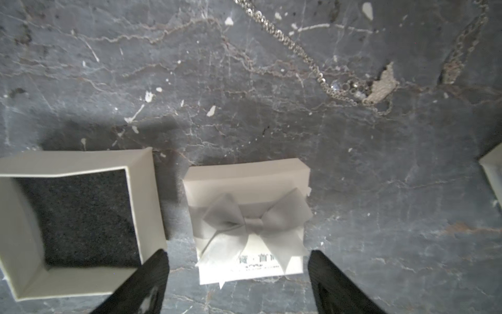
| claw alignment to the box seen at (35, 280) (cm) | left 14.0; down 3.1 |
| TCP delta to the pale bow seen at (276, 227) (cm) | right 1.5; up 0.6; forward 1.5 |
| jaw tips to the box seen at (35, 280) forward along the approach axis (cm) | 0.6 |
